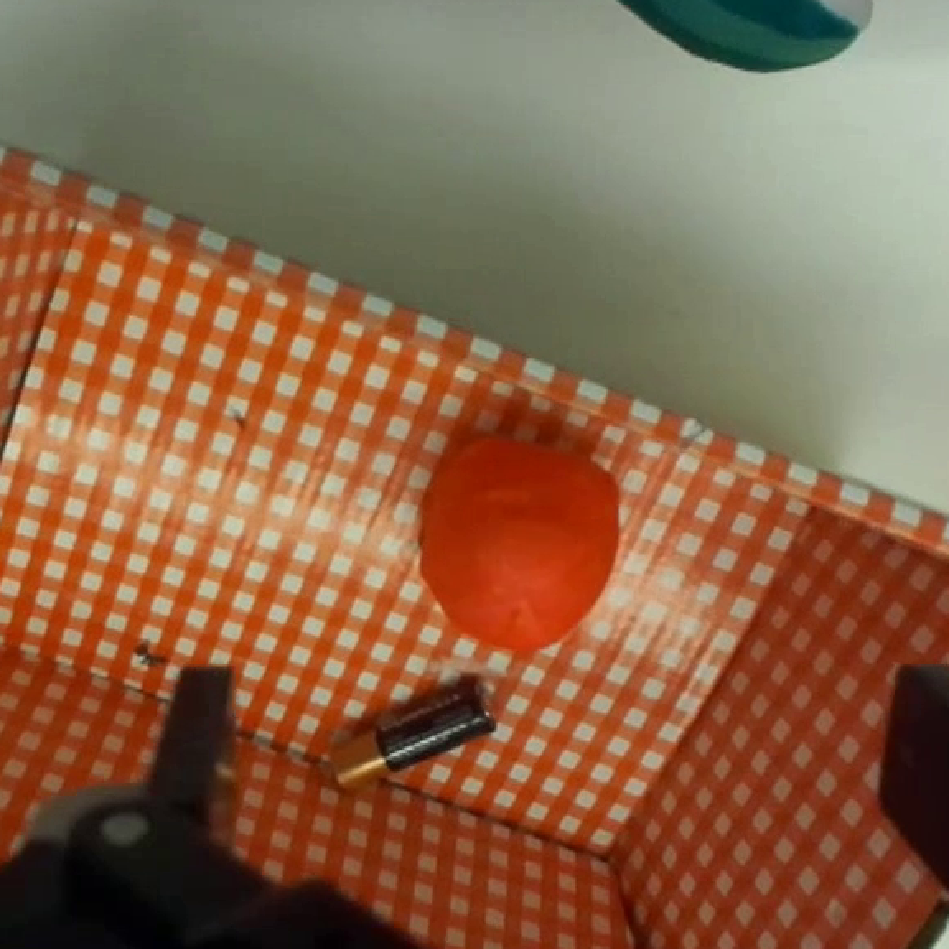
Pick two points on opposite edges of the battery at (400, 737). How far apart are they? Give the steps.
Physical span ≈ 5.2 cm
Opposite edges: (328, 770), (486, 700)
Apparent span = √((486 − 328)² + (770 − 700)²) = 173 px
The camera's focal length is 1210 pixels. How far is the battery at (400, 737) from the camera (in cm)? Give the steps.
Distance from the camera = focal length × physical span / apparent span = 1210 × 5.2 / 173 = 36.4 cm
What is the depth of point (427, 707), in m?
0.350
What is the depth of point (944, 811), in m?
0.143
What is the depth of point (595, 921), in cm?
35.1
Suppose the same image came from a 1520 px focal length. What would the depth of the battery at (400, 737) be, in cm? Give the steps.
Distance from the camera = focal length × physical span / apparent span = 1520 × 5.2 / 173 = 45.7 cm
